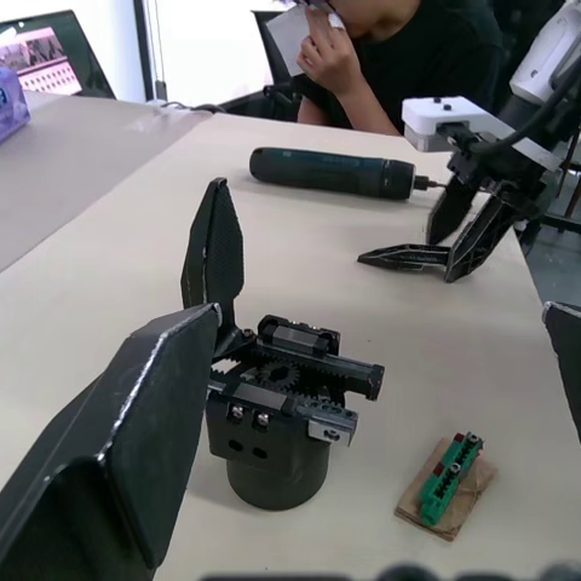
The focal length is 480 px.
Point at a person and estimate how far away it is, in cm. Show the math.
Location: (383, 62)
Edge pixels: (301, 67), (498, 67)
Size in the image = 498 - 301 = 197 px
True size ≈ 35.3 cm
Distance = focal length × true size / size in the image = 480 × 35.3 / 197 = 86.0 cm
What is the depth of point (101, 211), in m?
0.423
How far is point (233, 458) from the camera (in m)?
0.186
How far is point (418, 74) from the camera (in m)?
0.882
